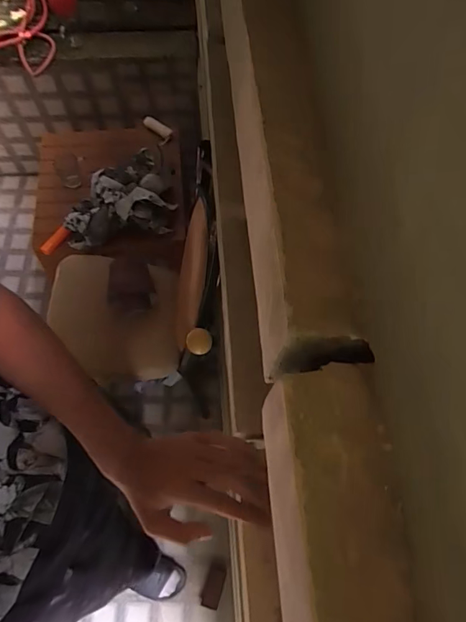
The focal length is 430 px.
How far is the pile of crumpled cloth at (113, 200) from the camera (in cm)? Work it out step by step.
Edges: (63, 222), (170, 186)
Actual size ≈ 33.1 cm
Size in pixels = √((170 − 63)² + (222 − 186)²) = 113 px
Distance from the camera = focal length × actual size ÷ size in pixels = 430 × 33.1 ÷ 113 = 126.0 cm
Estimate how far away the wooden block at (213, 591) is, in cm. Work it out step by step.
Edges: (219, 566), (207, 608)
Actual size ≈ 13.6 cm
Size in pixels = √((219 − 207)² + (608 − 566)²) = 44 px
Distance from the camera = focal length × actual size ÷ size in pixels = 430 × 13.6 ÷ 44 = 132.9 cm
